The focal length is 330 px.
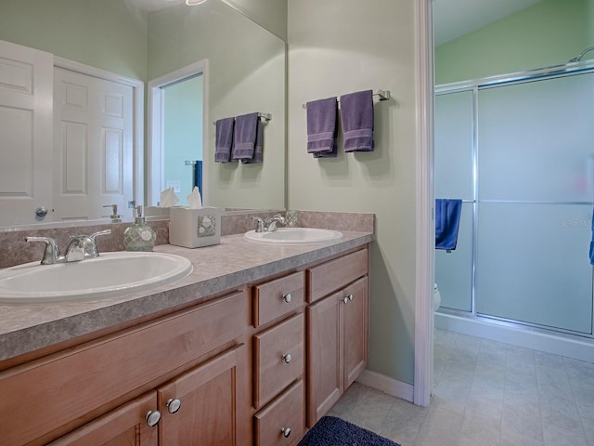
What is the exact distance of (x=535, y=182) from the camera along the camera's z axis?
2.57 meters

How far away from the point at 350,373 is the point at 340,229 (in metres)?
0.75

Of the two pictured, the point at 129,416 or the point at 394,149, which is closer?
the point at 129,416

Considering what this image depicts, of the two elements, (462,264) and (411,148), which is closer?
(411,148)

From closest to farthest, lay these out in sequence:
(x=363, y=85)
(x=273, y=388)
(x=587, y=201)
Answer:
(x=273, y=388) → (x=363, y=85) → (x=587, y=201)

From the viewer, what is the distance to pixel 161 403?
0.74 m

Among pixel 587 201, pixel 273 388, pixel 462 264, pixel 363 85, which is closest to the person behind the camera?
pixel 273 388

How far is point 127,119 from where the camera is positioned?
1277mm

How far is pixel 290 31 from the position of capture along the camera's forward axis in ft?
6.98

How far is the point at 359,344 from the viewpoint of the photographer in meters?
1.70

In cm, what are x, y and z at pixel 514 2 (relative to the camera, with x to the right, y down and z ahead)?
(172, -174, 261)

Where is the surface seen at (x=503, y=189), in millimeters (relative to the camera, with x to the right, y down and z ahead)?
(1688, -277, 2697)

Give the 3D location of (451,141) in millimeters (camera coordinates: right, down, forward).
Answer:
(1333, -701, 2848)

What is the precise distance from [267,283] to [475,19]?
304cm

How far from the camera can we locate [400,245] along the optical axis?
172cm

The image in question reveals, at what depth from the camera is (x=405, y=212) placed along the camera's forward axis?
1692 mm

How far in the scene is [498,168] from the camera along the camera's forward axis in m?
2.71

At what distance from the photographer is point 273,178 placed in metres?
2.10

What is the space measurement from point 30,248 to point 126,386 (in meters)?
0.64

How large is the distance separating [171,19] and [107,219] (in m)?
0.93

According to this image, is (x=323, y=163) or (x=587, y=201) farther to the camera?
(x=587, y=201)

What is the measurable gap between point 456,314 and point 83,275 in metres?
2.69

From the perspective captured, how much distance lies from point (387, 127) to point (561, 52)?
2.01 metres
